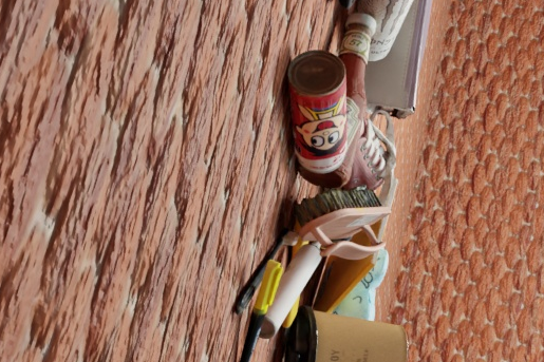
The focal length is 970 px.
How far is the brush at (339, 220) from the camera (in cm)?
101.6
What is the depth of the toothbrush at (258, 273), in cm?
91.4
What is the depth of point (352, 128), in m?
1.022
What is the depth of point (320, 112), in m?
0.900
